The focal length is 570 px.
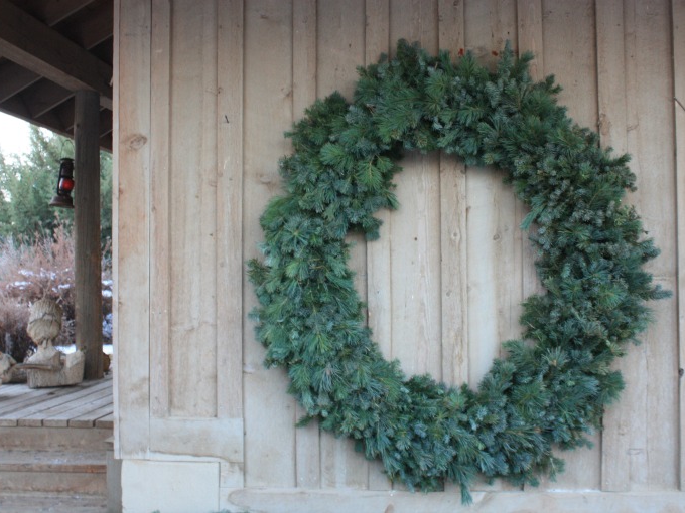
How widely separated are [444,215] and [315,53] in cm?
82

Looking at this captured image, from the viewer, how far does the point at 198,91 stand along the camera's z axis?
7.50 feet

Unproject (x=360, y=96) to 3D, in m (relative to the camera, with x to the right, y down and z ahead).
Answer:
(0.07, -0.61, 2.15)

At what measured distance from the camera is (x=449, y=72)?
2093 mm

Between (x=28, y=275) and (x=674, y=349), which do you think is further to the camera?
(x=28, y=275)

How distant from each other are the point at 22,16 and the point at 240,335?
8.76ft

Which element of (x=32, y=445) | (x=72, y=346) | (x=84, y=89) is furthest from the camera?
(x=72, y=346)

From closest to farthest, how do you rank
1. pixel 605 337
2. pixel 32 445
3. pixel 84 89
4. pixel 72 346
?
pixel 605 337 < pixel 32 445 < pixel 84 89 < pixel 72 346

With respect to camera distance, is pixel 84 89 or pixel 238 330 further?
pixel 84 89

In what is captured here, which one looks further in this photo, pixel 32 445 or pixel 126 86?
pixel 32 445

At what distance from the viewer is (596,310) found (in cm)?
197

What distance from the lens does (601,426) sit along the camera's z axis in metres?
2.10

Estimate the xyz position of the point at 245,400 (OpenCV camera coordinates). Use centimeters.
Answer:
(-38, 57, 224)

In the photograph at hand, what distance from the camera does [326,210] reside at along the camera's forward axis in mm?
2096

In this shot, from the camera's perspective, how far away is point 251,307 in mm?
2241

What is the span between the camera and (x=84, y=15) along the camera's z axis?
4101 millimetres

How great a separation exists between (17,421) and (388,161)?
7.84ft

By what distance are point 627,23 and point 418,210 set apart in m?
1.08

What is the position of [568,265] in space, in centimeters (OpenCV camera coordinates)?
(81, 3, 202)

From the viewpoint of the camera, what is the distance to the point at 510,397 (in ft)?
6.73

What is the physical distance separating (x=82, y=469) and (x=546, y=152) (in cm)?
257

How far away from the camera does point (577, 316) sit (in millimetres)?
1971

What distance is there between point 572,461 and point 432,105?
1451mm
